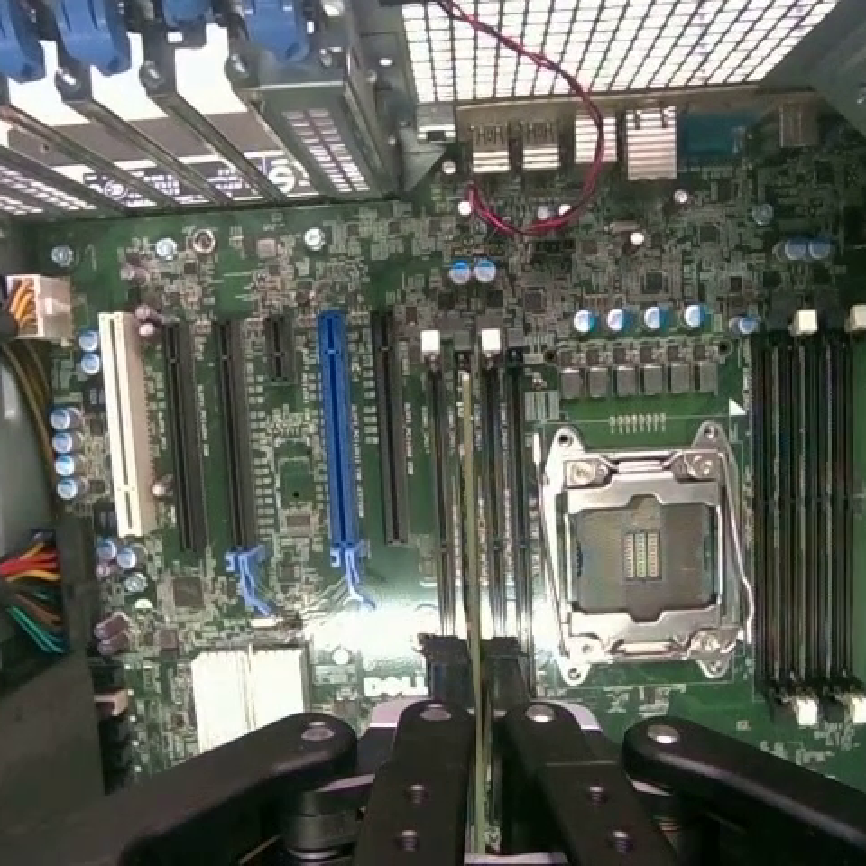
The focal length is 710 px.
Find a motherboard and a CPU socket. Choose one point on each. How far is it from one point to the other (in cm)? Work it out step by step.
Motherboard: at (359, 432), depth ≈ 28.1 cm
CPU socket: at (648, 581), depth ≈ 28.0 cm
Offset in the image plane ≈ 12.8 cm
Depth offset = 28.1 - 28.0 = 0.1 cm
Total distance = √(offset in the image plane² + depth offset²) = √(12.8² + 0.1²) = 12.8 cm
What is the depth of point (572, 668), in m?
0.285
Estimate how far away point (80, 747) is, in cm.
26.0
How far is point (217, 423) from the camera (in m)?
0.281
